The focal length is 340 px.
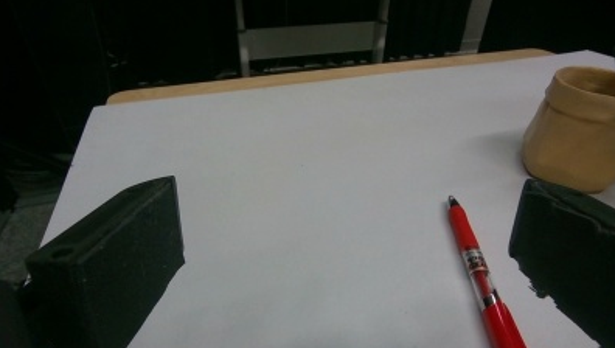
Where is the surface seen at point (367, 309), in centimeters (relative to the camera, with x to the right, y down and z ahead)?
(3.3, 7.6, 18.6)

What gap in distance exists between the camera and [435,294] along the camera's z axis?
0.635 ft

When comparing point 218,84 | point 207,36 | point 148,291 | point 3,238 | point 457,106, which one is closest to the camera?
point 148,291

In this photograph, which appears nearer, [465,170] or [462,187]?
[462,187]

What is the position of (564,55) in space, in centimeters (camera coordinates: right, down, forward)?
(45.4, -21.0, 58.3)

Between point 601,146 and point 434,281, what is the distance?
174 mm

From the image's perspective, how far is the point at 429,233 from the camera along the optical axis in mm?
233

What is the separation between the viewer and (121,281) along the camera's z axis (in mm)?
67

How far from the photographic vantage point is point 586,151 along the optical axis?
0.825 ft

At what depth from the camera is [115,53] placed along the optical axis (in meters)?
1.648

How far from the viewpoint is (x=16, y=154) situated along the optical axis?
1.131 m

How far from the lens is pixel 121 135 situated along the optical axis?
34.3cm

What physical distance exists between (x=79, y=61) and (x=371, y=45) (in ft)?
4.690

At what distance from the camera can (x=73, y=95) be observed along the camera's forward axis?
1.203 metres

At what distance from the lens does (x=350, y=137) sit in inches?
13.41

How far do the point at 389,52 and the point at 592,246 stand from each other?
108.79 inches

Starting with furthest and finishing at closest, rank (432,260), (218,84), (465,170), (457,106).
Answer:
(218,84) → (457,106) → (465,170) → (432,260)

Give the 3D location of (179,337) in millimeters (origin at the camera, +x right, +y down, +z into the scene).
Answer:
(-66, 85, 174)

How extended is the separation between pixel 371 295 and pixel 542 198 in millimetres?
133

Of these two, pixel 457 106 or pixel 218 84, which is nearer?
pixel 457 106

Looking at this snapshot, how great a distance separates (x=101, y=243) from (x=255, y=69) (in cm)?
209.5

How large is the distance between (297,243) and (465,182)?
0.508 feet

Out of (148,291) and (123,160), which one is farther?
(123,160)
